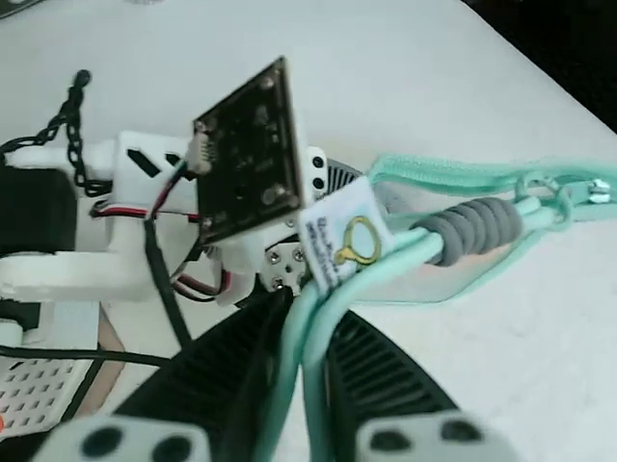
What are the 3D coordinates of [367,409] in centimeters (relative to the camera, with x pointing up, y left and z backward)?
(-3.5, -1.0, -8.6)

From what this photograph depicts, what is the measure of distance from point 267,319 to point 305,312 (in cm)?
1.1

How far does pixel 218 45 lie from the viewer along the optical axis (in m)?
0.425

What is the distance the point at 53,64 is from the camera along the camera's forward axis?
39.0 cm

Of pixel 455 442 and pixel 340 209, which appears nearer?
pixel 455 442

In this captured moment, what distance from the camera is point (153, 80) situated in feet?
1.311

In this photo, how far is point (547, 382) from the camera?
0.347m

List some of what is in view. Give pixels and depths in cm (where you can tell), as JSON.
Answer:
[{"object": "ribbed grey sleeve", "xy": [473, 228]}, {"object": "white label", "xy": [345, 239], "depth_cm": 12.3}]

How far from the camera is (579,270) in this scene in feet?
1.276

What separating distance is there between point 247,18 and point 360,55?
120 mm

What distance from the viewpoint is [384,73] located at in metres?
0.442

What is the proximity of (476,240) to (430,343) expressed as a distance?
0.223 metres

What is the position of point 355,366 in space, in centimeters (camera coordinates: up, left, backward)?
(-3.1, -0.9, -10.1)

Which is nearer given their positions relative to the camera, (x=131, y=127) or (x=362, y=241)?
(x=362, y=241)

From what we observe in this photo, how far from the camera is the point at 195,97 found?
0.399m

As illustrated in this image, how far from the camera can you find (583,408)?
344 millimetres

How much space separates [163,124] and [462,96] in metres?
0.293

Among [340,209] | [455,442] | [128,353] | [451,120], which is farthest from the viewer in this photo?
[451,120]
